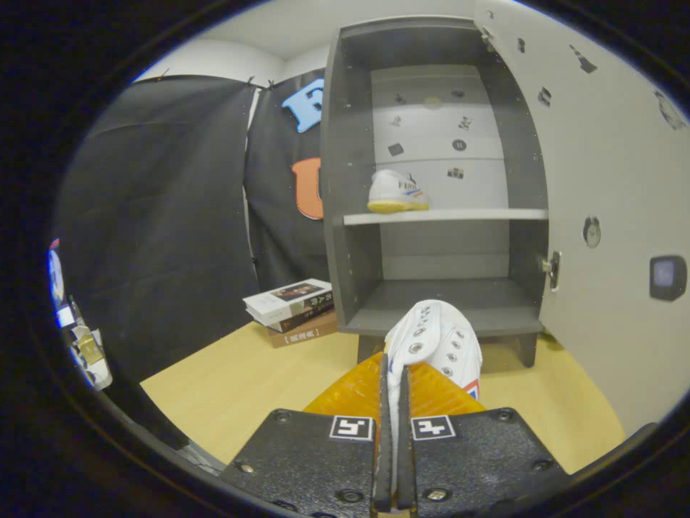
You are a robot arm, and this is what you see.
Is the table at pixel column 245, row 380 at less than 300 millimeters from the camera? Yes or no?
no
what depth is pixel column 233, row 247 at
96.3 centimeters
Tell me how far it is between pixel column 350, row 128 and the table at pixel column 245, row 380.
67.5 centimeters
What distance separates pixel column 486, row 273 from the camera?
52.7 centimeters
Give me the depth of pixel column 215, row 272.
88.3 centimeters
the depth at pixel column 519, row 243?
41.6 centimeters
